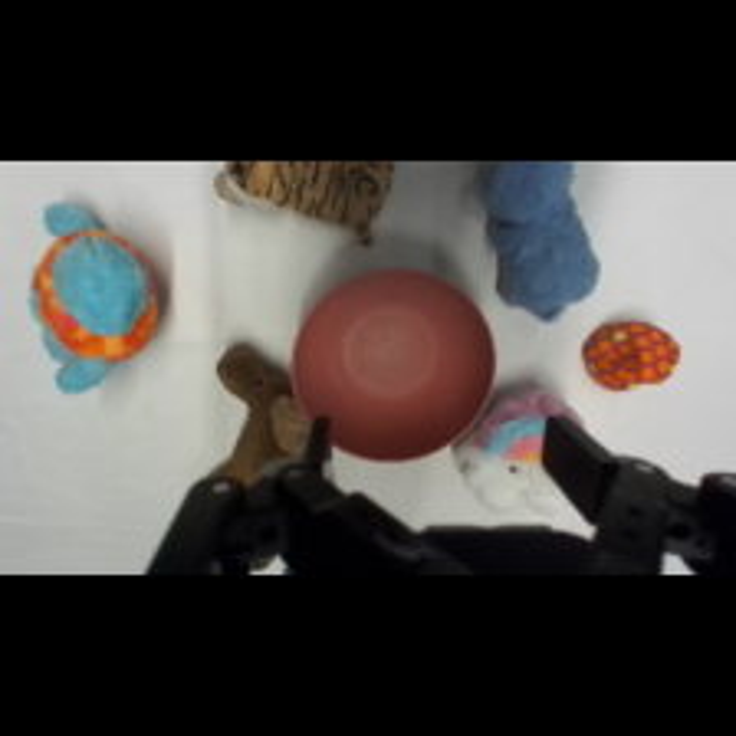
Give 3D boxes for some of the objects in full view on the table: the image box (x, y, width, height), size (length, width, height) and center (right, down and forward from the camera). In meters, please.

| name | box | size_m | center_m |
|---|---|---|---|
| blue orange turtle plush | [33, 204, 125, 190] | [0.158, 0.097, 0.066] | [-0.233, -0.056, 0.351] |
| blue plush toy | [483, 161, 118, 161] | [0.127, 0.073, 0.071] | [0.138, -0.109, 0.334] |
| orange patterned plush ball | [585, 322, 95, 69] | [0.064, 0.054, 0.063] | [0.235, -0.016, 0.369] |
| pink bowl | [292, 269, 204, 191] | [0.171, 0.168, 0.055] | [0.023, -0.005, 0.375] |

